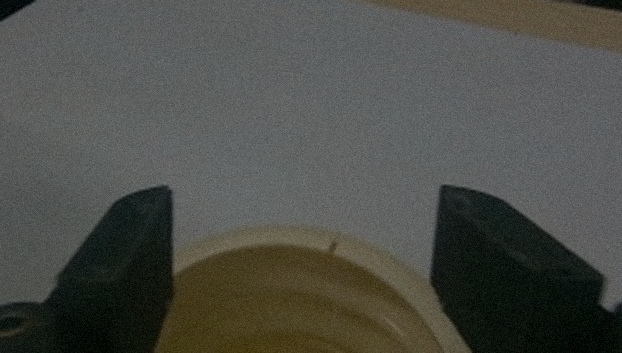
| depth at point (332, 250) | 14.2 cm |
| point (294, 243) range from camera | 14.6 cm |
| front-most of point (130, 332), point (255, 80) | Point (130, 332) |
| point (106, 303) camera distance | 6.6 cm |
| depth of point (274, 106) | 33.9 cm |
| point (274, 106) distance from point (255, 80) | 3.4 cm |
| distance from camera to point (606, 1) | 163.8 cm |
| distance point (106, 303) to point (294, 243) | 8.3 cm |
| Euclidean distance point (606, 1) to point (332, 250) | 180.5 cm |
